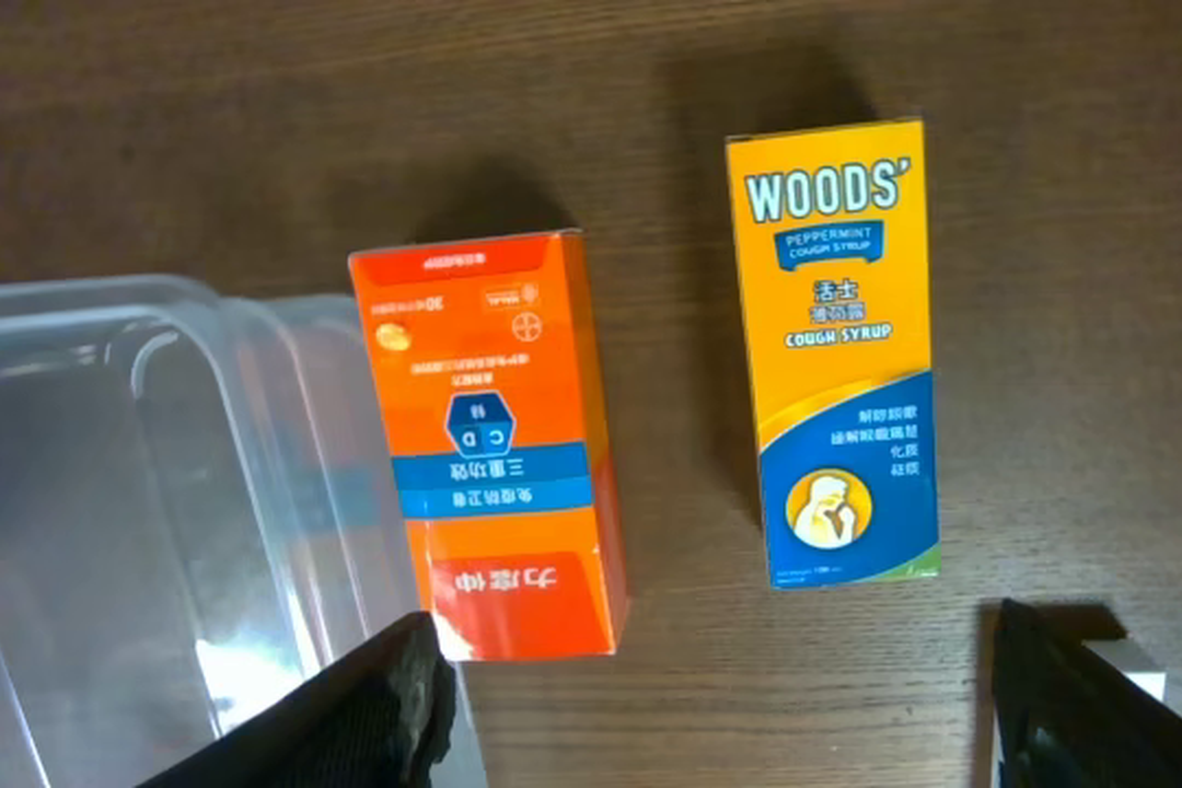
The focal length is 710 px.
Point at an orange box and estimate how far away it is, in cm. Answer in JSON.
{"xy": [473, 305], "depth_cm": 21.9}
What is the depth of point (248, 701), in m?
0.303
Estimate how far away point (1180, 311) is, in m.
0.246
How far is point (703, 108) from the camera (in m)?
0.239
